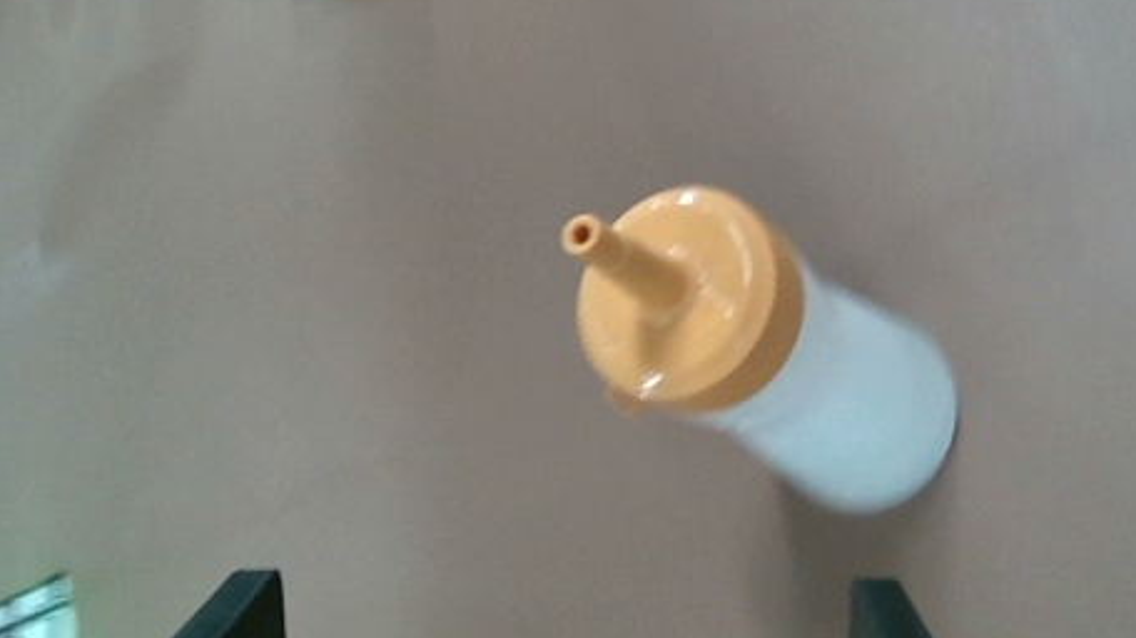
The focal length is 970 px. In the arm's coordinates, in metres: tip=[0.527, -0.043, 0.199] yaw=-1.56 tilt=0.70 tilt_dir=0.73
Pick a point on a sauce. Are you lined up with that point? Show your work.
Sauce: pixel (763, 355)
Where the gripper would land if it went straight down: (892, 612)
Offset right in the picture ~ 0.018 m, after correcting for the viewing angle (in raw pixels, the point is left of the landing spot)
Offset up in the picture ~ 0.053 m
Picture right, in the arm's axes = (cos(yaw), sin(yaw)) = (cos(-1.56), sin(-1.56)) = (0.011, -1.000)
Picture up, in the arm's axes = (-sin(yaw), cos(yaw)) = (1.000, 0.011)
Move = offset right * picture right + offset up * picture up = 0.018 * (0.011, -1.000) + 0.053 * (1.000, 0.011) = (0.053, -0.017) m
Target = tip + move = (0.527, -0.043) + (0.053, -0.017) = (0.580, -0.060) m
Distance to move = sqrt(0.053**2 + (-0.017)**2) = 0.056 m
Lined up (within 0.02 m)? 0.056 >= 0.02, so no
